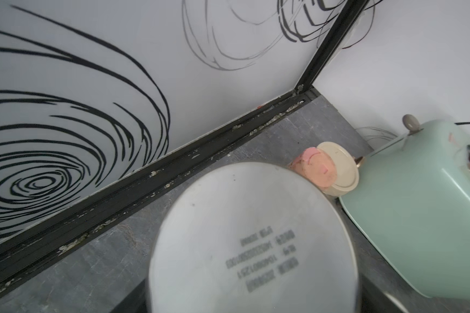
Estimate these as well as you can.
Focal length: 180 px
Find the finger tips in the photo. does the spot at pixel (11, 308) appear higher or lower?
Lower

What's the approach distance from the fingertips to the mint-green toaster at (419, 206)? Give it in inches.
4.7 in

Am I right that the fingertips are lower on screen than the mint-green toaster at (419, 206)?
Yes

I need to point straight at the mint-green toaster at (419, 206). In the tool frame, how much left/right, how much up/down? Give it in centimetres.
Right by 21.1 cm / down by 6.0 cm

